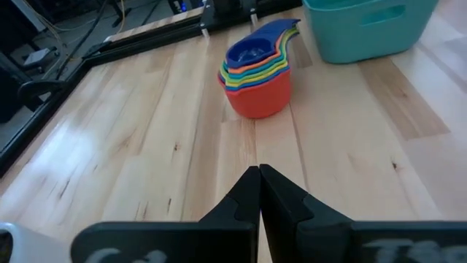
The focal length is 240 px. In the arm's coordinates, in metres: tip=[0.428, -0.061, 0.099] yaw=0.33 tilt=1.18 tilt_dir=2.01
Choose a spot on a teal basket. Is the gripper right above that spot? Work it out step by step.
Teal basket: at (365, 29)
Where the gripper would land: (285, 255)
Offset right in the image ≈ 0.129 m
Offset up in the image ≈ 0.205 m
Image right, in the arm's axes = (cos(yaw), sin(yaw)) = (cos(0.33), sin(0.33)) = (0.946, 0.324)
Image up, in the arm's axes = (-sin(yaw), cos(yaw)) = (-0.324, 0.946)
Move = offset right * image right + offset up * image up = 0.129 * (0.946, 0.324) + 0.205 * (-0.324, 0.946) = (0.056, 0.236) m
Goal = tip + move = (0.428, -0.061) + (0.056, 0.236) = (0.484, 0.175) m
Length of the move = sqrt(0.056^2 + 0.236^2) = 0.243 m
Lined up (within 0.02 m)? 0.243 >= 0.02, so no
